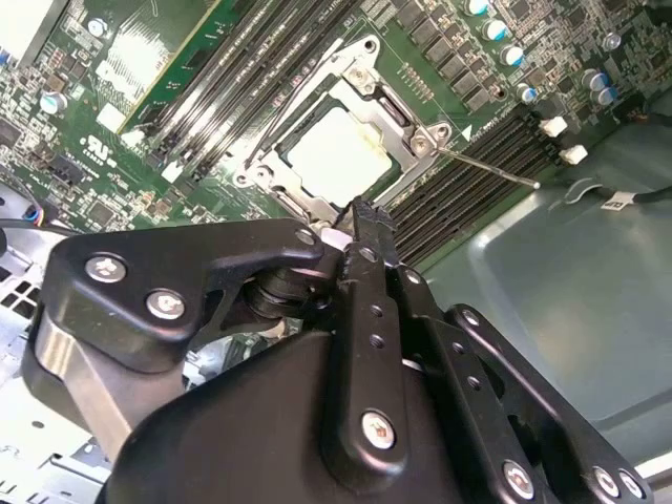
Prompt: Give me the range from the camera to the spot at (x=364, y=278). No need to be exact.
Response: I'd say 11 cm.

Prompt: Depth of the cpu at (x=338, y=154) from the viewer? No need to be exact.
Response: I'd estimate 21 cm.

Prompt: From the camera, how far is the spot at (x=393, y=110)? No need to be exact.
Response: I'd say 20 cm.

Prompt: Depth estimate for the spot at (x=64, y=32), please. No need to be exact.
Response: 19 cm or so.

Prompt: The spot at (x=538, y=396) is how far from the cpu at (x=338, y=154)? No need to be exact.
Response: Straight line: 15 cm.

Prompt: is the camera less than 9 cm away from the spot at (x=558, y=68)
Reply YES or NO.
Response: NO

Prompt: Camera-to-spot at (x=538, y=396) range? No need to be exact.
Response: Depth: 10 cm.

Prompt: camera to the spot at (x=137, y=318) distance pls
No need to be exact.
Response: I'd estimate 6 cm.

